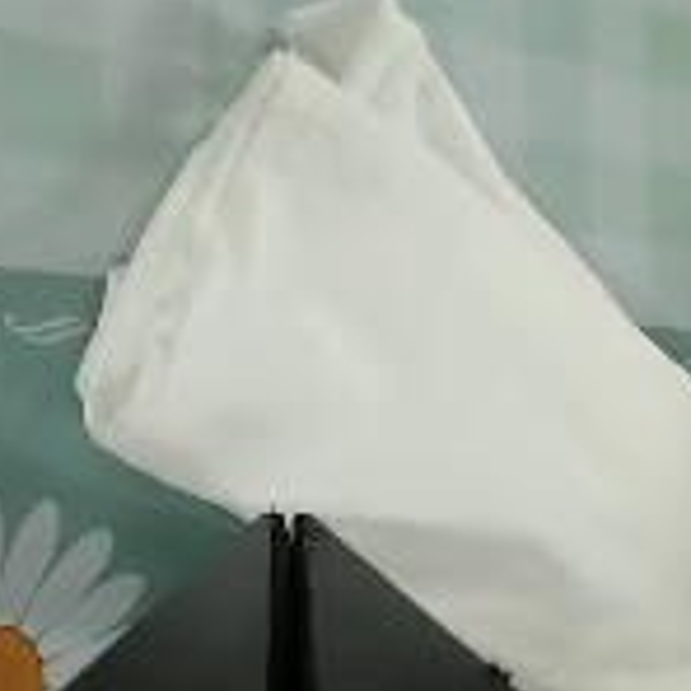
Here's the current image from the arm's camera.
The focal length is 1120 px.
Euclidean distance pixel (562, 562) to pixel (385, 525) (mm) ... 91
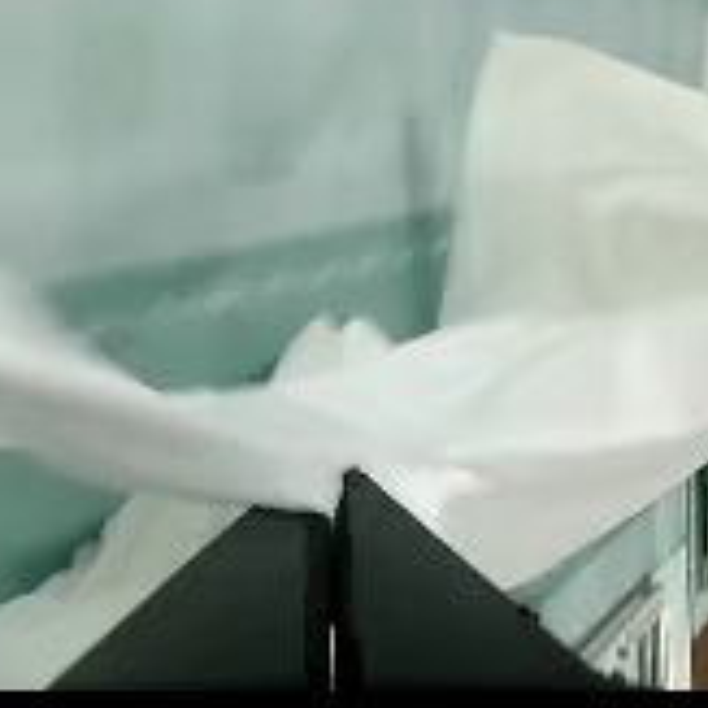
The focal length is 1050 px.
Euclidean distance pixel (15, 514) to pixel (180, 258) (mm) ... 118
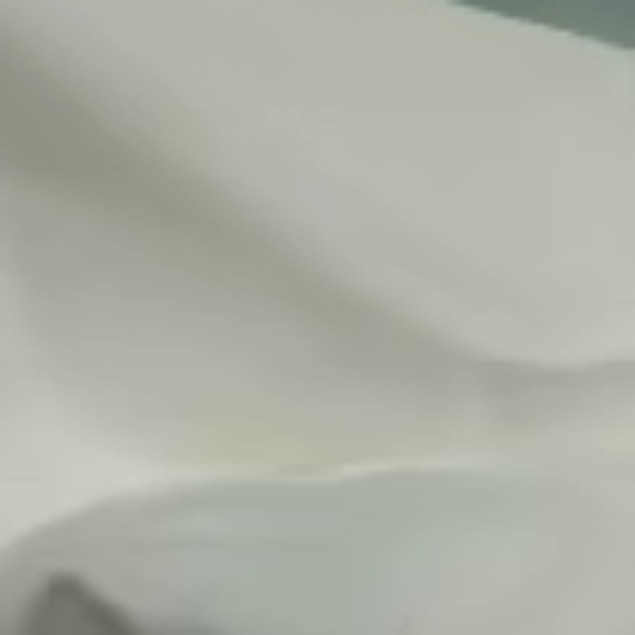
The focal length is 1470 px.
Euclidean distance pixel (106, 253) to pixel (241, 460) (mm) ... 52
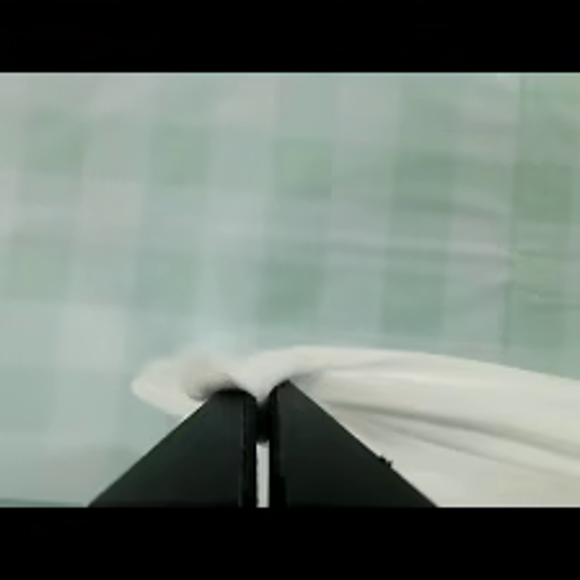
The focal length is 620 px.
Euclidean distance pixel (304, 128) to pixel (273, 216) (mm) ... 58
